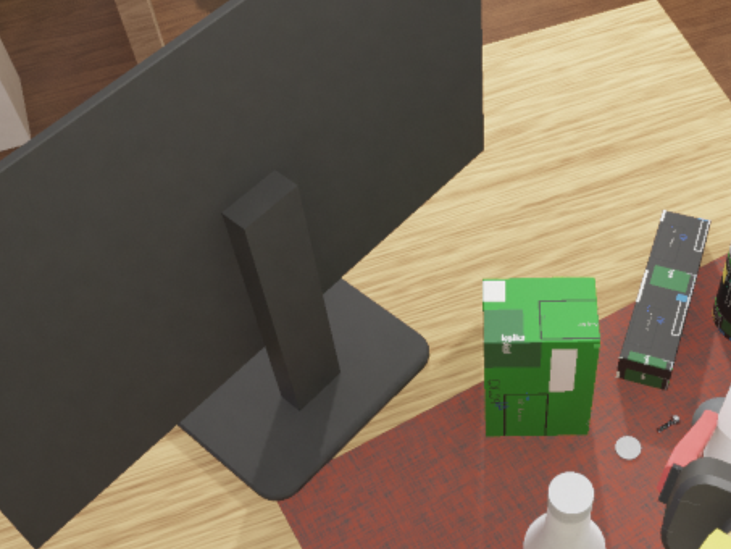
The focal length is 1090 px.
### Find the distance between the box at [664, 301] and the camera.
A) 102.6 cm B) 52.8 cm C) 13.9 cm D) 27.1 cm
A

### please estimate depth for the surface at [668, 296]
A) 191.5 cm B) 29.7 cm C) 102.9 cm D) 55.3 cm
C

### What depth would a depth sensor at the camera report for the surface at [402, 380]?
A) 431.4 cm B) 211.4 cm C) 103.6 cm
C

